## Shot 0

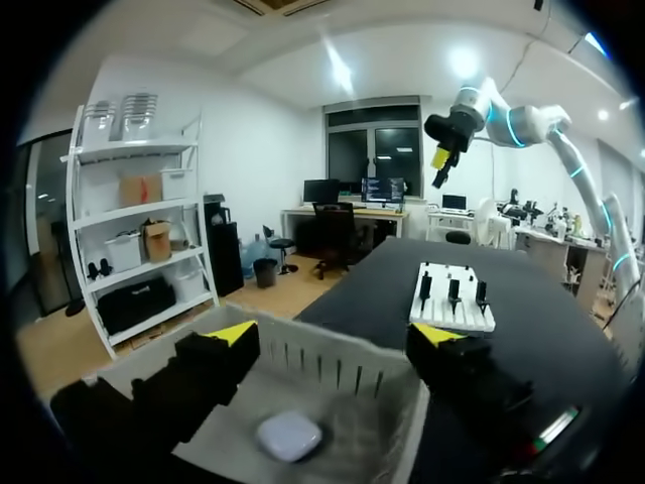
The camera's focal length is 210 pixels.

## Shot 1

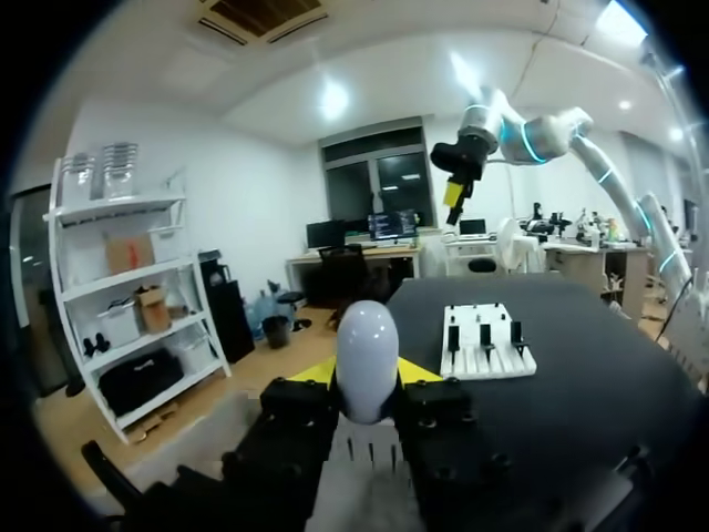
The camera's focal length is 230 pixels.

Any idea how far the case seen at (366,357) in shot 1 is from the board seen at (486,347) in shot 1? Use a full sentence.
As the crow flies, the case seen at (366,357) in shot 1 to the board seen at (486,347) in shot 1 is 33 cm.

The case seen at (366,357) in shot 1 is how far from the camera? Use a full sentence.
Judging by eye, the case seen at (366,357) in shot 1 is 8 cm from the camera.

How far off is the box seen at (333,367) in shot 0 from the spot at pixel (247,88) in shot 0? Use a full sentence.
The Euclidean distance from the spot at pixel (247,88) in shot 0 to the box seen at (333,367) in shot 0 measures 306 cm.

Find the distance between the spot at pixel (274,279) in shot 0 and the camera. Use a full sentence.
The spot at pixel (274,279) in shot 0 appears at a camera distance of 219 cm.

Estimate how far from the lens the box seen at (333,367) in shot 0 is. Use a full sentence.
The box seen at (333,367) in shot 0 sits 18 cm from the camera.

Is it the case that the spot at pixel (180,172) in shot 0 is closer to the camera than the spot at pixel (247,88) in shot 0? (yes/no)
Yes

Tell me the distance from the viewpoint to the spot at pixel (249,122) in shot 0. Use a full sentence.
The range from the camera to the spot at pixel (249,122) in shot 0 is 222 cm.

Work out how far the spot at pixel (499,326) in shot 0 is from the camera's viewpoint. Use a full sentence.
The spot at pixel (499,326) in shot 0 lies at roughly 26 cm from the camera.

